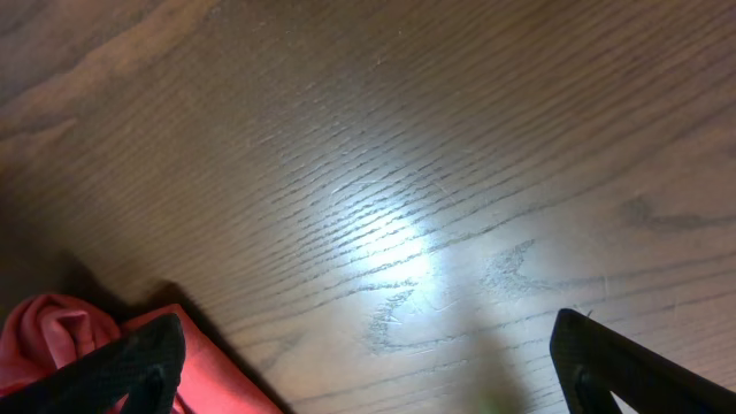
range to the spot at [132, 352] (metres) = 0.075
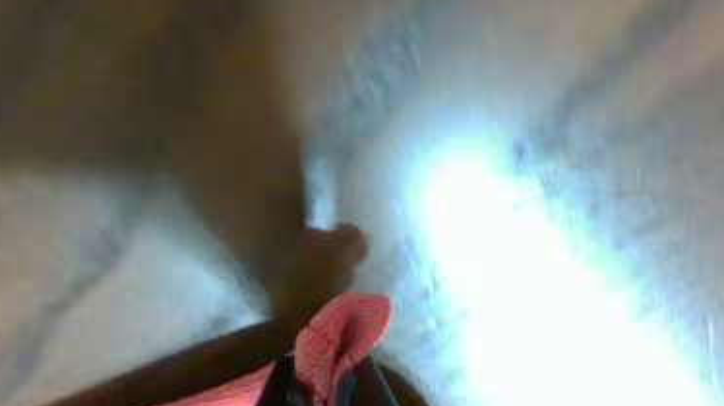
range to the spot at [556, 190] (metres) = 0.089
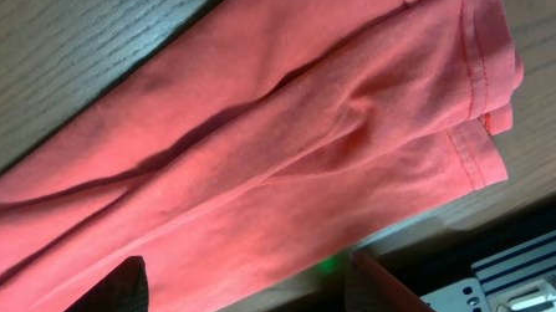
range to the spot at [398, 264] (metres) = 0.318
